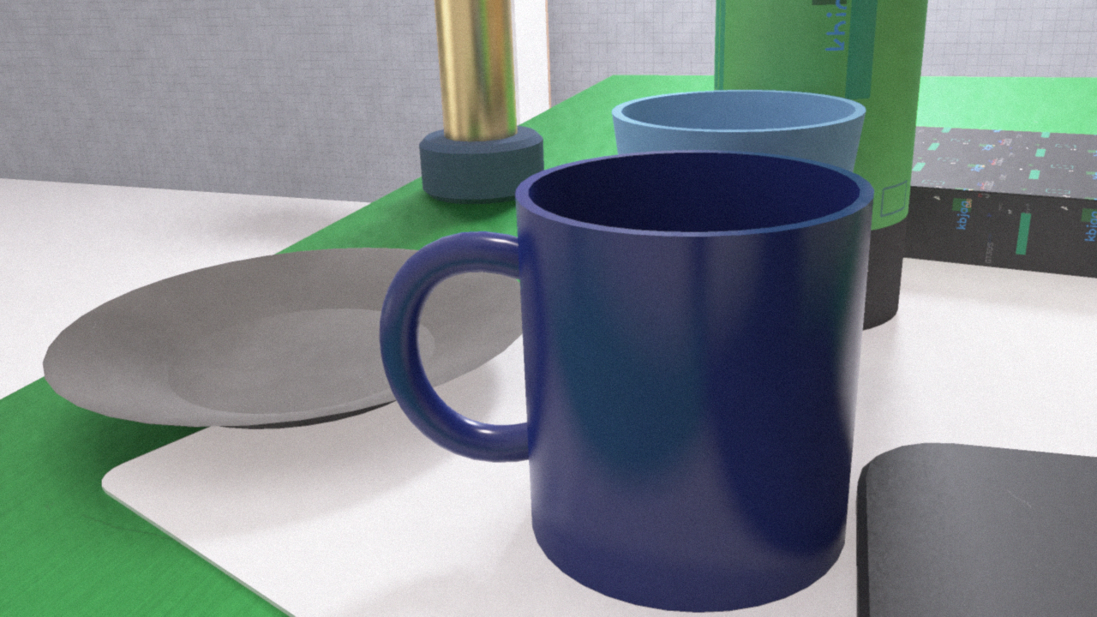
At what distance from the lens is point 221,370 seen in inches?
13.81

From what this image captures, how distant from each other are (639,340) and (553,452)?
42mm

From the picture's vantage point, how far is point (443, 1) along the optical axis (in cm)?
55.8

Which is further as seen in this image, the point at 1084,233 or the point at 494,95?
the point at 494,95

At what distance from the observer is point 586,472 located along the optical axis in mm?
221

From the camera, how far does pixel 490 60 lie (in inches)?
22.28

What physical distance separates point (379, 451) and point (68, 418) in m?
0.116

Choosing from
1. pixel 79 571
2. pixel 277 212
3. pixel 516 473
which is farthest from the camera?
pixel 277 212

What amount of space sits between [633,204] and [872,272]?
0.457 ft

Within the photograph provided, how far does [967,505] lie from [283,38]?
3.451 m

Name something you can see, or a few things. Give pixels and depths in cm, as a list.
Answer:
- plate [272, 341]: 37.5 cm

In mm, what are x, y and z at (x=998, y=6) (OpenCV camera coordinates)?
(1185, -795, 2571)

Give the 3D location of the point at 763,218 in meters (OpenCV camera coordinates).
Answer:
(0.058, -0.024, 0.263)

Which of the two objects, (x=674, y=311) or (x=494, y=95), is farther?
(x=494, y=95)

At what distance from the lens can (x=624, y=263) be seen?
0.197 m

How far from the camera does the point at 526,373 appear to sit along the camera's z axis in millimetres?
237

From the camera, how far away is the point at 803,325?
0.664ft

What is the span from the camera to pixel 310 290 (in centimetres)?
41.4
